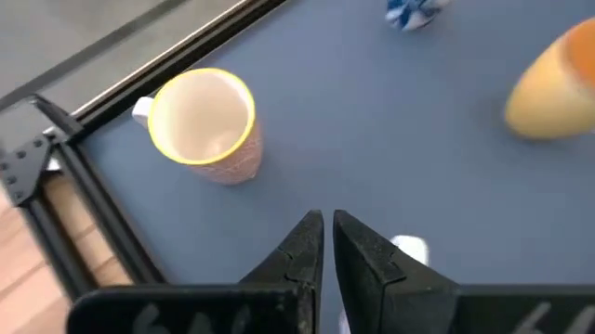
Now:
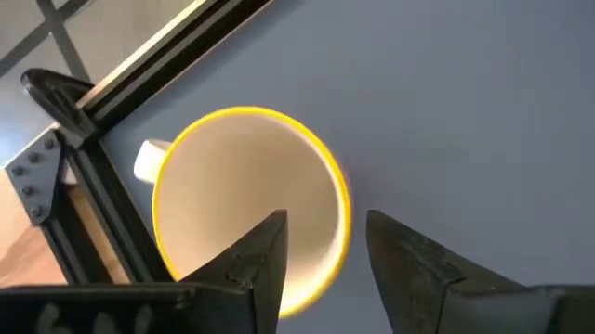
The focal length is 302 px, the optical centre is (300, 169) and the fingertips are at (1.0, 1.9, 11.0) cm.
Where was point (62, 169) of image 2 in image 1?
[47, 161]
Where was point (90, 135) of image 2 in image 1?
[78, 133]
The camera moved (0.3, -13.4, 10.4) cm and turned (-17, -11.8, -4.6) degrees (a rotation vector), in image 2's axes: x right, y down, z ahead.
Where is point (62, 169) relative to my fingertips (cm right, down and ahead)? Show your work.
In image 1: (47, 161)
Lens distortion: small
With the camera's turn undone = (47, 161) rotated by (17, 11.8, 4.6) degrees = (132, 58)
Disparity in y = 58 - 169 = -111 px
Pixels from centre = 58 - 169 = -111 px
Depth = (focal length * move down - pixels from centre * move ahead) / disparity = (302 * (-13.4) - (-111) * 10.4) / (-111) = (-4046.8 - (-1154.4)) / (-111) = -2892.4 / (-111) = 26.1 cm
Right of the camera ≈ -20.8 cm
Down from the camera ≈ 0.0 cm
From the fingertips = (right, down, depth) - fingertips = (-20.8, 0.0, 26.1) - (1.0, 1.9, 11.0) = (-21.8, -1.9, 15.1) cm
Between the fingers? no
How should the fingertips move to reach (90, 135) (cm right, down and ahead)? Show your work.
In image 1: (78, 133)
Lens distortion: small
With the camera's turn undone = (78, 133) rotated by (17, 11.8, 4.6) degrees = (155, 31)
Disparity in y = 31 - 135 = -104 px
Pixels from centre = 31 - 169 = -138 px
Depth = (focal length * move down - pixels from centre * move ahead) / disparity = (302 * (-13.4) - (-138) * 10.4) / (-104) = (-4046.8 - (-1435.2)) / (-104) = -2611.6 / (-104) = 25.1 cm
Right of the camera = (x - centre x) * depth / focal length = (90 - 300) * 25.1 / 302 = -17.5 cm
Down from the camera = (y - centre y) * depth / focal length = (135 - 169) * 25.1 / 302 = -2.8 cm
From the fingertips = (right, down, depth) - fingertips = (-17.5, -2.8, 25.1) - (1.0, 1.9, 11.0) = (-18.5, -4.7, 14.1) cm
Between the fingers? no
